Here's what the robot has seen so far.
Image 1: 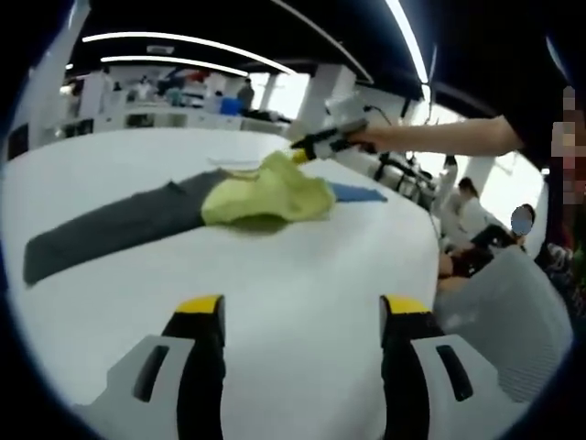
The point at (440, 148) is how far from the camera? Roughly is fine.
Roughly 293 mm.
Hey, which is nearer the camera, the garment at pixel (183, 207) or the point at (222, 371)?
The point at (222, 371).
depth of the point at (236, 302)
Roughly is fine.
Roughly 164 mm.
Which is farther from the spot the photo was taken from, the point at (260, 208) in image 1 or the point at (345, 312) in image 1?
The point at (260, 208) in image 1.
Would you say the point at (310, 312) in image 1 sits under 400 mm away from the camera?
Yep.
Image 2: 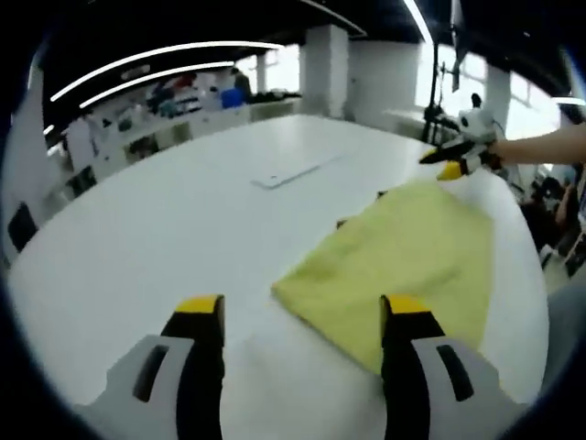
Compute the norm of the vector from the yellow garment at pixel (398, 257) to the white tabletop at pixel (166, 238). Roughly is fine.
Roughly 310 mm.
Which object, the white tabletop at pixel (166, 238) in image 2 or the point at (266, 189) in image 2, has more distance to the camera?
The point at (266, 189) in image 2.
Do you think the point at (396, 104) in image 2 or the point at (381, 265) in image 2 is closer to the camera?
The point at (381, 265) in image 2.
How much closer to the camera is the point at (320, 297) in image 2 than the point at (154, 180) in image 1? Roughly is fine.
131 mm.
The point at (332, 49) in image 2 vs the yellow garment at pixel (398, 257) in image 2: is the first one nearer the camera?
Nope.
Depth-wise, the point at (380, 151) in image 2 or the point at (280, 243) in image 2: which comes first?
The point at (280, 243) in image 2.
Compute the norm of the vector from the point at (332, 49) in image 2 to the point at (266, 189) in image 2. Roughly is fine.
Roughly 4371 mm.
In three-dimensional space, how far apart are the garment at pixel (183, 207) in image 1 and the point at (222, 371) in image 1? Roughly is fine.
Roughly 254 mm.
